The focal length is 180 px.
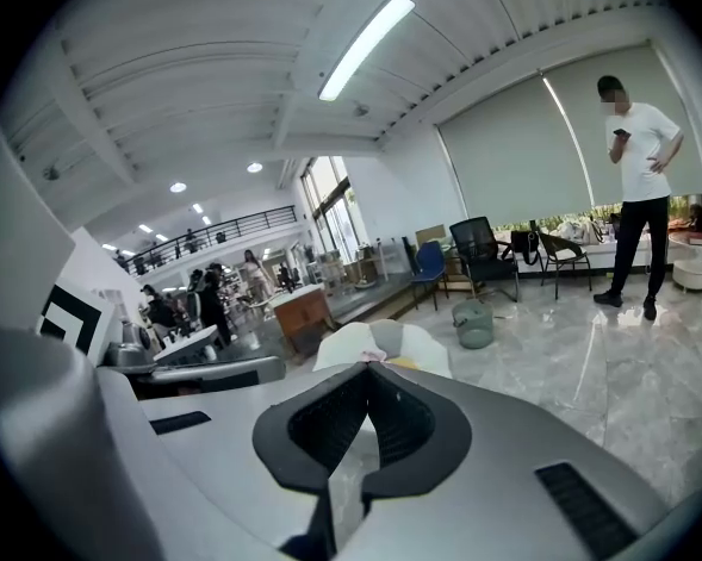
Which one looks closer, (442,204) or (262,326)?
(442,204)

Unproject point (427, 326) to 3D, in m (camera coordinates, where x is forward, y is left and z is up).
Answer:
(1.803, -0.814, -0.506)

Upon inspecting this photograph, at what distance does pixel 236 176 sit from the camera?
5684 mm

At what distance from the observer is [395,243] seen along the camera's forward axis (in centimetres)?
325.3

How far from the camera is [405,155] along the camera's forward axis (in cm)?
264.6

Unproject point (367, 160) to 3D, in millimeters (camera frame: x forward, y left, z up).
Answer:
(3385, -312, 2554)

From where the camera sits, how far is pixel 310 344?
207.5cm

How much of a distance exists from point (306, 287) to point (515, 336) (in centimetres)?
222.6

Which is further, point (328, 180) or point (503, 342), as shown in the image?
point (328, 180)

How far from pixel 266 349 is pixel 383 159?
3.741 meters

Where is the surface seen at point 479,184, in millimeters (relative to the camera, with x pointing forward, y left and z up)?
(2007, -1807, 1390)

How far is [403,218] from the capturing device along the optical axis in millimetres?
3209

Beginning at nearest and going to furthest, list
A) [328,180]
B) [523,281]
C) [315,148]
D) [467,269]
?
[467,269], [523,281], [315,148], [328,180]

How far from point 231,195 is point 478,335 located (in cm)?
805.2

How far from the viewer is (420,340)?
118.3cm

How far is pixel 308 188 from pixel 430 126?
17.538 feet

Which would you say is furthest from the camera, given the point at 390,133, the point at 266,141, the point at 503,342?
the point at 390,133

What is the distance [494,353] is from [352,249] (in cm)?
495.4

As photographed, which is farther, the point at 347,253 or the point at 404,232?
the point at 347,253

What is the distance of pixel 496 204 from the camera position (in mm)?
1924

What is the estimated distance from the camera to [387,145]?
280.0cm

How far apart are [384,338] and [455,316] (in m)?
0.622

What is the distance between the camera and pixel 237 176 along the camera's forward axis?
5.713 m
